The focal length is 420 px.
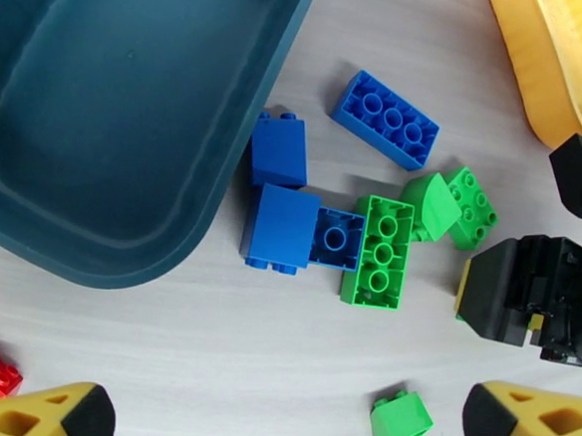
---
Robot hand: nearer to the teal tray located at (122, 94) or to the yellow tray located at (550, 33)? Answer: the teal tray
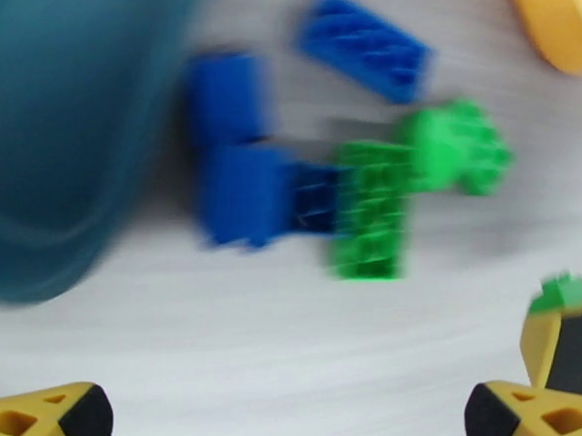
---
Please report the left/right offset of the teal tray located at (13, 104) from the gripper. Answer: left: 126 mm
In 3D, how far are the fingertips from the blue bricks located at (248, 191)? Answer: 96 mm
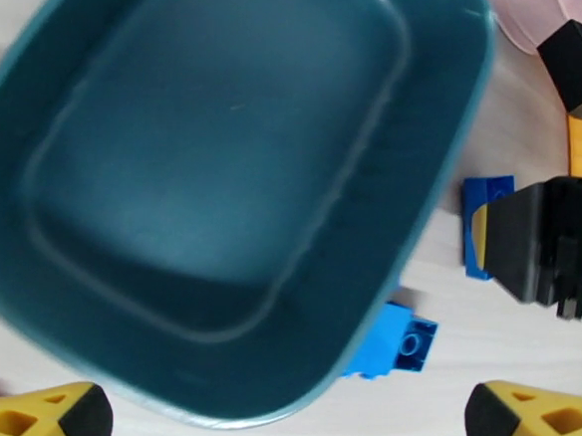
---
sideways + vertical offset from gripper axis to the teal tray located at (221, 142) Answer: left: 27 mm, up: 25 mm
